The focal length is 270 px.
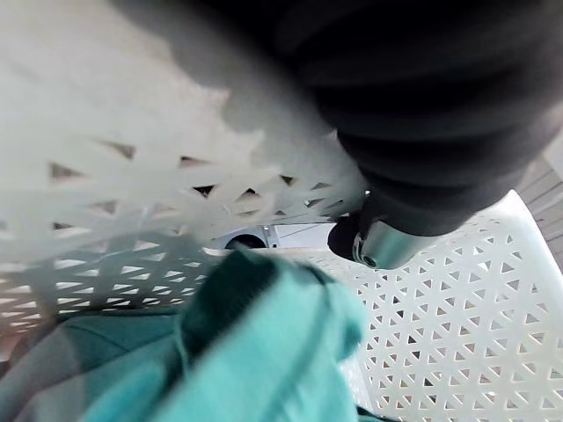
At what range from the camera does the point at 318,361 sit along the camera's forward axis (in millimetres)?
98

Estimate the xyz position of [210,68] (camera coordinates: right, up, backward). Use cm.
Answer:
(-1.2, 2.5, -4.3)

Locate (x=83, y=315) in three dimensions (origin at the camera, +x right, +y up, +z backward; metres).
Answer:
(-0.086, -0.040, -0.113)

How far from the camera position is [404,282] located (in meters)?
0.192

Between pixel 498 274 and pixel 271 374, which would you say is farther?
pixel 498 274

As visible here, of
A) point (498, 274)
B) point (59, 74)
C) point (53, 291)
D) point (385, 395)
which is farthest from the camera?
point (385, 395)

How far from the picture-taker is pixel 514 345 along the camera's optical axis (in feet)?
0.470

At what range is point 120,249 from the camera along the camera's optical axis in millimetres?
78

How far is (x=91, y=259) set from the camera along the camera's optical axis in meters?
0.077

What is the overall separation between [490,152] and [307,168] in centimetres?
4.1

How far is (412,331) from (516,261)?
0.079m

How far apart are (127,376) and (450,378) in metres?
0.182

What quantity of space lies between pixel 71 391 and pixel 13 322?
0.048 meters

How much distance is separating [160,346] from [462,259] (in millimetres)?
170

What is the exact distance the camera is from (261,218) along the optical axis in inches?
3.61

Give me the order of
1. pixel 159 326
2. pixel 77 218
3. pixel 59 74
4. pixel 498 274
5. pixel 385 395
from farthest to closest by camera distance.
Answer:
pixel 385 395, pixel 498 274, pixel 159 326, pixel 77 218, pixel 59 74

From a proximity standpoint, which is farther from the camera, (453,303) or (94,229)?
(453,303)

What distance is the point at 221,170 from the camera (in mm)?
63

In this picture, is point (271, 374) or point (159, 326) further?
point (159, 326)

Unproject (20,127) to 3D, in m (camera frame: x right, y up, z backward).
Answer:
(-0.041, 0.014, -0.040)

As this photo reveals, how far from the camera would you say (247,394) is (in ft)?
0.272

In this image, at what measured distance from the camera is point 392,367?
194 millimetres

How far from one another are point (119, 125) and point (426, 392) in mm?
224
